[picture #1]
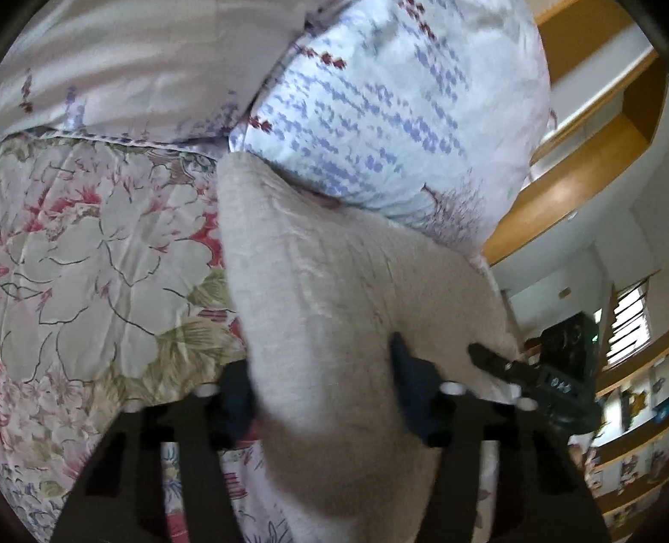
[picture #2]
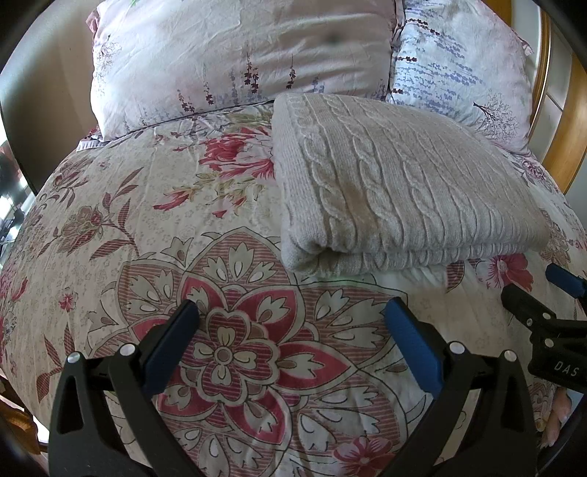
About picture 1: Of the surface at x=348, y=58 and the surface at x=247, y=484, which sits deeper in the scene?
Between the surface at x=348, y=58 and the surface at x=247, y=484, the one lying at greater depth is the surface at x=348, y=58.
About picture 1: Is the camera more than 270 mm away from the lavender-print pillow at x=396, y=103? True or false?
False
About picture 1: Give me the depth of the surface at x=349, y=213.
The surface at x=349, y=213 sits 214 mm from the camera.
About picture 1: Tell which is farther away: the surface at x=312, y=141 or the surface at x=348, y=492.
From the camera's viewpoint, the farther of the surface at x=312, y=141 and the surface at x=348, y=492 is the surface at x=312, y=141.
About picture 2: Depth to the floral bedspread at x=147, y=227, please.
Along the camera's viewing axis, the floral bedspread at x=147, y=227 is 153 mm out.
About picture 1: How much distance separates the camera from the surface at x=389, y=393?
The image puts the surface at x=389, y=393 at a depth of 96 mm.
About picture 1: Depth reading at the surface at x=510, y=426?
Seen from the camera, the surface at x=510, y=426 lies at a depth of 57 mm.
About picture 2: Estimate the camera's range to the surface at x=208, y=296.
The surface at x=208, y=296 appears at a camera distance of 119 mm.
